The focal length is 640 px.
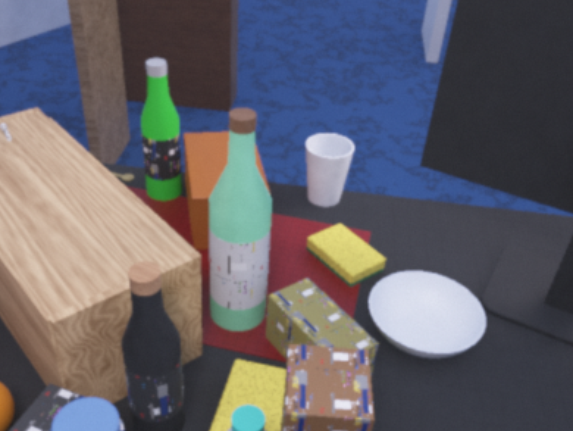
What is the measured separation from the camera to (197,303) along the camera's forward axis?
760 millimetres

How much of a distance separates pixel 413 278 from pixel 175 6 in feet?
6.191

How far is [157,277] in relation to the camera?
23.37 inches

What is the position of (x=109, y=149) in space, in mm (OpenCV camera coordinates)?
(-619, -230, 2248)

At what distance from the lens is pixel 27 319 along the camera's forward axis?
706mm

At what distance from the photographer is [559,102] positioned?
80.5 centimetres

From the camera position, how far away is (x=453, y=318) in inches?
35.00

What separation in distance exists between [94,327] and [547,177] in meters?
0.601

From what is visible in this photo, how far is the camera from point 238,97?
2820 mm

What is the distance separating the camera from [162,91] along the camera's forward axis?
3.240 feet

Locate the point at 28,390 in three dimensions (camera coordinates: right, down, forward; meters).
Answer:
(-0.309, 0.210, 0.756)

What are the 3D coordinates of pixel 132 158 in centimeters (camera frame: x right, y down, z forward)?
(-56.6, -21.0, 237.2)

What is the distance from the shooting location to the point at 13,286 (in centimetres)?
69.4

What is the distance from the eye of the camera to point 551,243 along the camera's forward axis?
3.481ft
